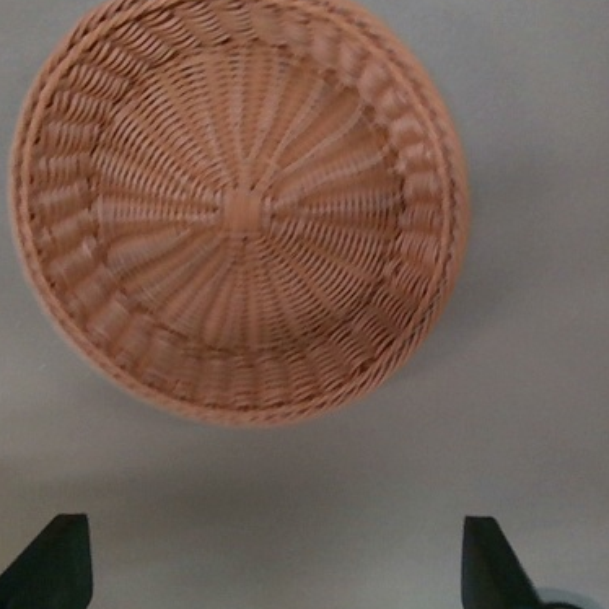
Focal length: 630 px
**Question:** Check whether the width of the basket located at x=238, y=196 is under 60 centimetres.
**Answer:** yep

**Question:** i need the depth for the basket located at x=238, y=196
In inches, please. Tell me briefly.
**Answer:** The basket located at x=238, y=196 sits 17.3 inches from the camera.

